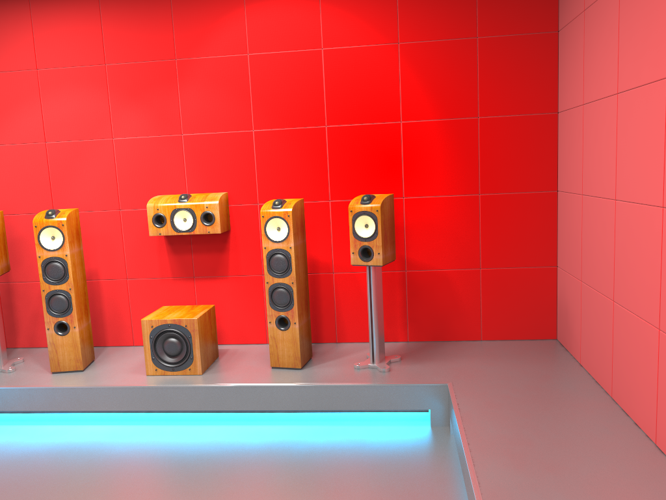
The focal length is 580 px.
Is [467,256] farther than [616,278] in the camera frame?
Yes

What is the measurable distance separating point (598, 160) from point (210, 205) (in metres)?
2.33

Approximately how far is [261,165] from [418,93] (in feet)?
3.77

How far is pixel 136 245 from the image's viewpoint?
4.12 meters

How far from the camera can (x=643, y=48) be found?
7.93ft

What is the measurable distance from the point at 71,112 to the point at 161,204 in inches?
38.5

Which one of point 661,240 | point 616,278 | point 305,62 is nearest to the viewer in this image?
point 661,240

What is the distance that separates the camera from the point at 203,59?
388 cm

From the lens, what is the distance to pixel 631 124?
2.56 meters

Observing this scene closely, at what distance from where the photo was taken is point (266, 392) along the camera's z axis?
3335 mm

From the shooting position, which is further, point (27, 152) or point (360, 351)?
point (27, 152)

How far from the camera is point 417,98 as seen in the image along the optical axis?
149 inches

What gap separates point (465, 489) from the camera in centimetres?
262

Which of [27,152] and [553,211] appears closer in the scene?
[553,211]

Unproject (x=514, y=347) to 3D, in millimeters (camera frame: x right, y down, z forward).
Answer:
(1190, 639, 3789)

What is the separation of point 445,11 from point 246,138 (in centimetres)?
153

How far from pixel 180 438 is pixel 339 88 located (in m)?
2.38

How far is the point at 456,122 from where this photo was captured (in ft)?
12.4

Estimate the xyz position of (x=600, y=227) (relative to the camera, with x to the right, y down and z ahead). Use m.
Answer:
(1.39, -0.12, 3.00)

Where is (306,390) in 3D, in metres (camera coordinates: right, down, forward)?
(-0.15, 0.80, 3.31)

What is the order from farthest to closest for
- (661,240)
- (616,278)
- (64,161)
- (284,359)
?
(64,161), (284,359), (616,278), (661,240)

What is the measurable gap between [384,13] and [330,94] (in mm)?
615

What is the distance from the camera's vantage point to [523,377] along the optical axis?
325 centimetres
